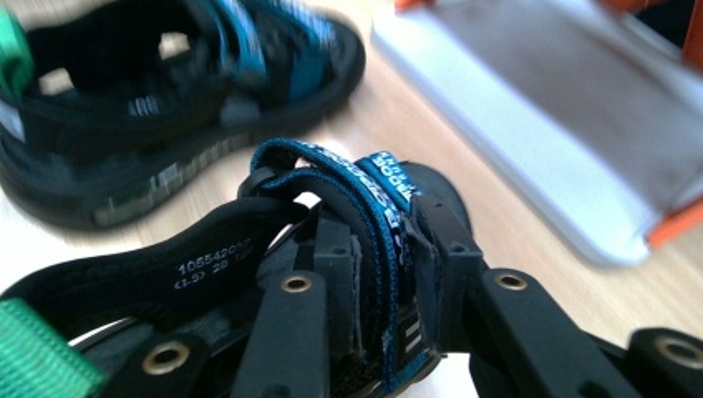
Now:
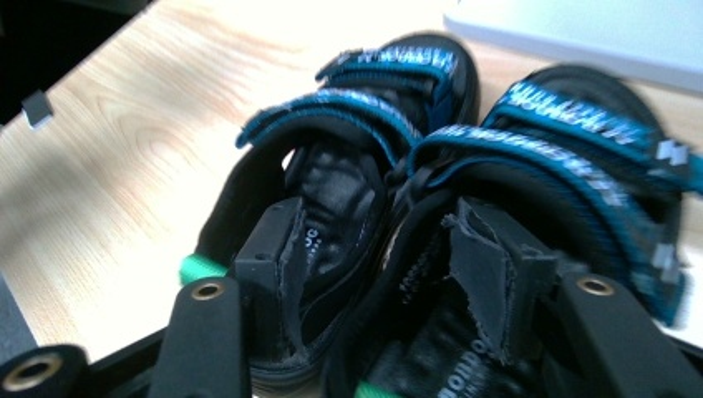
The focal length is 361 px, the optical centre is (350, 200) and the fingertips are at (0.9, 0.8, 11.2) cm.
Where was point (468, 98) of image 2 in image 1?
[342, 84]
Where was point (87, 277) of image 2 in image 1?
out of view
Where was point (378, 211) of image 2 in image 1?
[204, 97]
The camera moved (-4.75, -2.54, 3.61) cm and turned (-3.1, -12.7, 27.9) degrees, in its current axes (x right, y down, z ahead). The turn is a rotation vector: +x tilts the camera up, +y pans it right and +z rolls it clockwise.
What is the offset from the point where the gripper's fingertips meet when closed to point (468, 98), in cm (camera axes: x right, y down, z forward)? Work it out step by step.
Match in image 1: (342, 84)
Lens distortion: small
Corrected for the turn = (342, 84) rotated by (3.1, 12.7, -27.9) degrees = (360, 61)
Disparity in x = 360 − 468 = -108 px
Pixels from centre = 360 − 350 = 10 px
Depth = (focal length × move right − pixels from centre × move ahead) ÷ disparity = (361 × (-4.75) − 10 × 3.61) ÷ (-108) = (-1714.75 − 36.1) ÷ (-108) = -1750.85 ÷ (-108) = 16.2 cm
Right of the camera = (x − centre x) × depth ÷ focal length = (468 − 350) × 16.2 ÷ 361 = 5.3 cm
Down from the camera = (y − centre y) × depth ÷ focal length = (98 − 200) × 16.2 ÷ 361 = -4.6 cm
Offset = (right, down, depth) − fingertips = (5.3, -4.6, 16.2) − (0.9, 0.8, 11.2) = (4.4, -5.4, 5.0) cm
Would the fingertips close on that exact spot? no
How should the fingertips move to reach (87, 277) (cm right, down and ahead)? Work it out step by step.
Match in image 1: out of view, so can't triangulate
Depth ≈ 21.9 cm
Right of the camera ≈ -16.1 cm
Down from the camera ≈ 4.8 cm
Offset = (right, down, depth) − fingertips = (-16.1, 4.8, 21.9) − (0.9, 0.8, 11.2) = (-17.0, 4.0, 10.7) cm
Would the fingertips close on that exact spot? no
